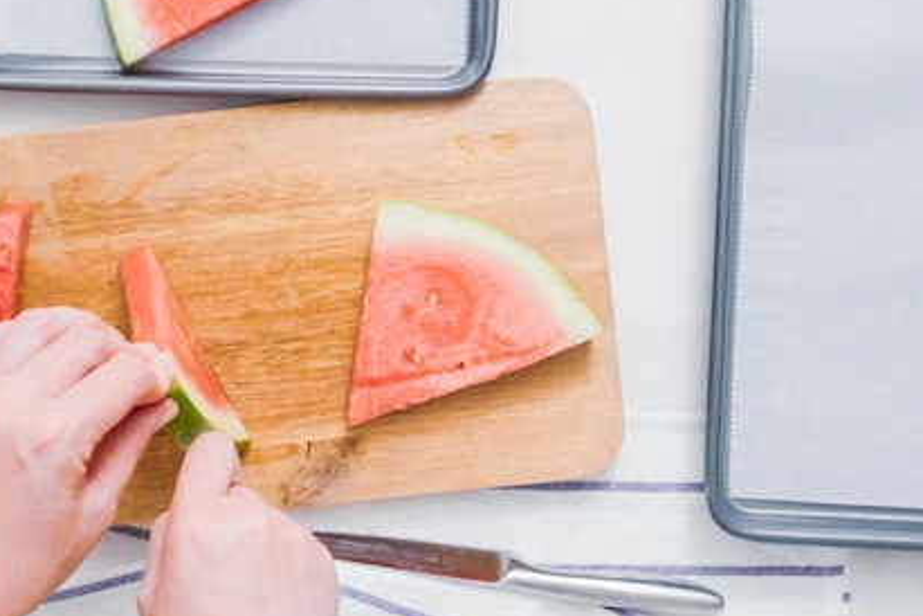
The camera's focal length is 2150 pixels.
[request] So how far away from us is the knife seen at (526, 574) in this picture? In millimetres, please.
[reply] Around 1029 millimetres.
